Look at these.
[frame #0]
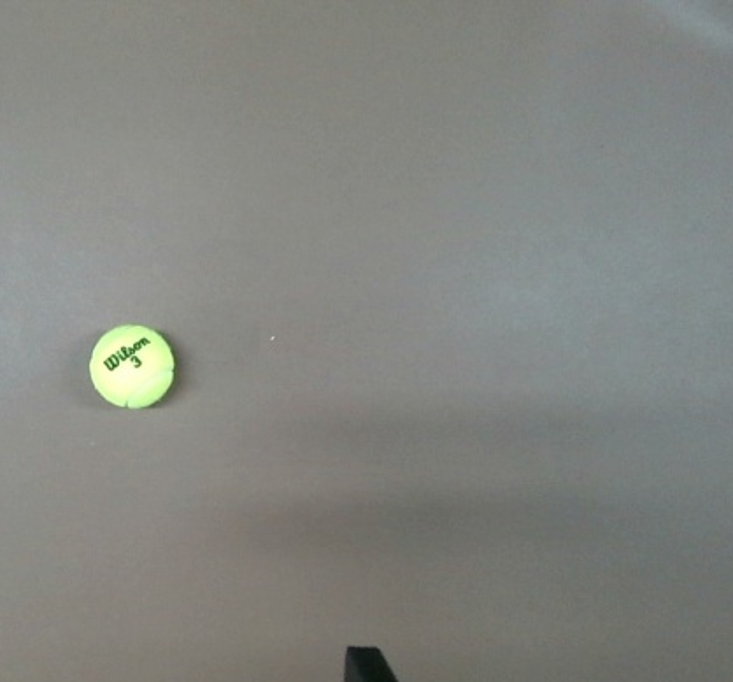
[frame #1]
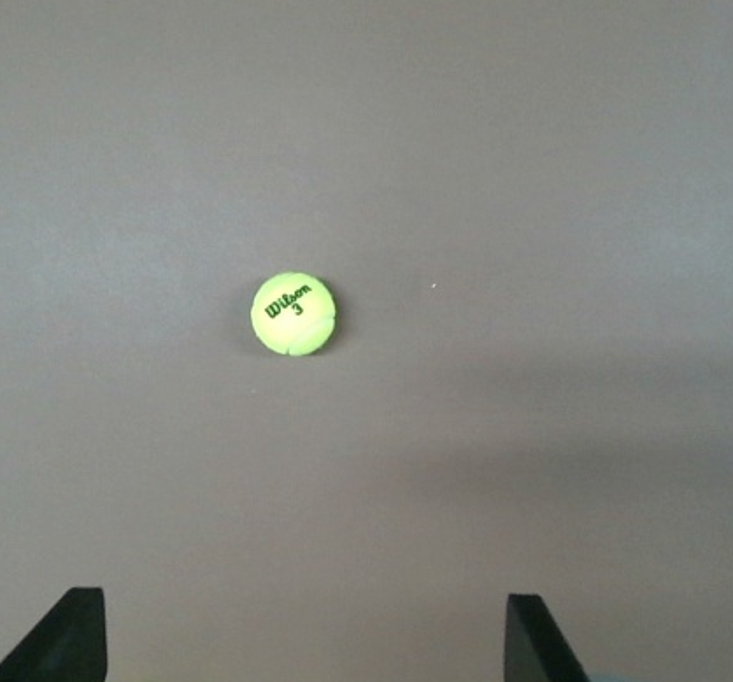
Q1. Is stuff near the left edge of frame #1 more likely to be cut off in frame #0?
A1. Yes.

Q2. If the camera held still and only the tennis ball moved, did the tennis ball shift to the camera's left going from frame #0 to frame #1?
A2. No.

